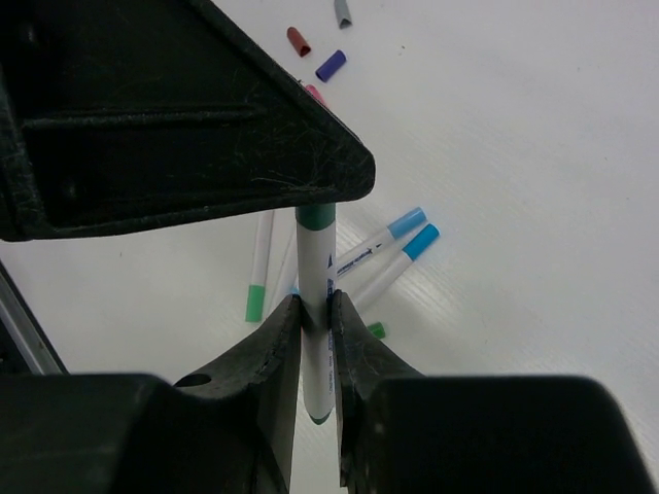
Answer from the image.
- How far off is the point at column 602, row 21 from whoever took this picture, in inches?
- 12.7 inches
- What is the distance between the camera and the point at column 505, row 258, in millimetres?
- 300 millimetres
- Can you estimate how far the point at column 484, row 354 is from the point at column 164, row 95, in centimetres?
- 26.9 centimetres
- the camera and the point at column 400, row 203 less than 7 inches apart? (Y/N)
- N
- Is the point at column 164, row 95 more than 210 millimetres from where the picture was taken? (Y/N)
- N
